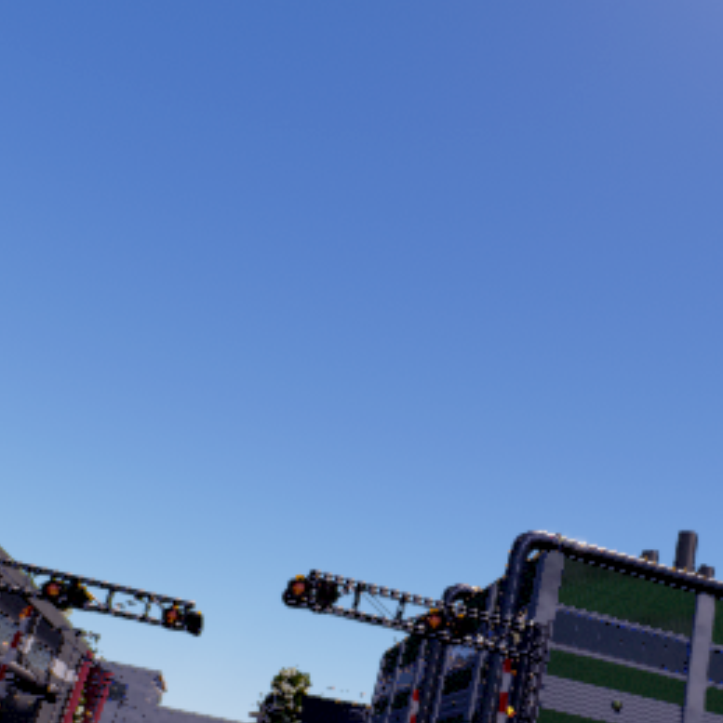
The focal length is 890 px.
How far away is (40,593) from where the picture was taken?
3425 centimetres

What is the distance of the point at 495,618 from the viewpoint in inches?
1059

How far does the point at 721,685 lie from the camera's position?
124 feet

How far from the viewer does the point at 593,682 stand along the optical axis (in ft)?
122

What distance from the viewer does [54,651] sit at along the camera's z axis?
64696 millimetres

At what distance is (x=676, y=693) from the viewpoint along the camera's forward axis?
37349 millimetres

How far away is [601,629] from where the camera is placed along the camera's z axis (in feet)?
126

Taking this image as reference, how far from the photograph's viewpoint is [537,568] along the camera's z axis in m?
39.6
